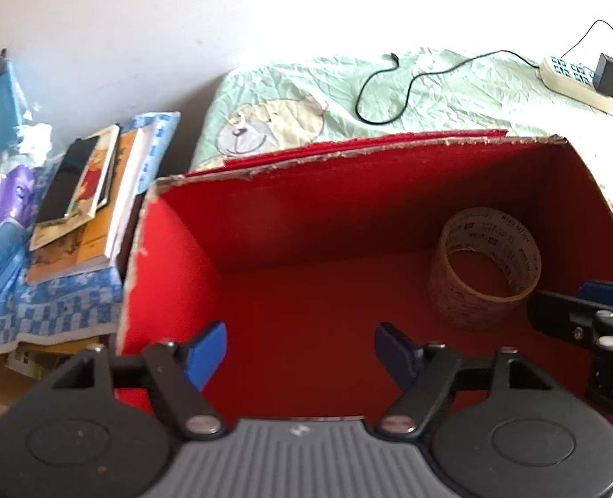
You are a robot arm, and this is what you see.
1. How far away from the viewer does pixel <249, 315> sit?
27.8 cm
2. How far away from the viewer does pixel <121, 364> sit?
8.6 cm
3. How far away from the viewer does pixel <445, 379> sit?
7.8 cm
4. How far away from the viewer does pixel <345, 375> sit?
24.1 cm
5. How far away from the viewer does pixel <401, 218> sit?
24.2 cm
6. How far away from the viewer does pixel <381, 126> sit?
38.6 cm
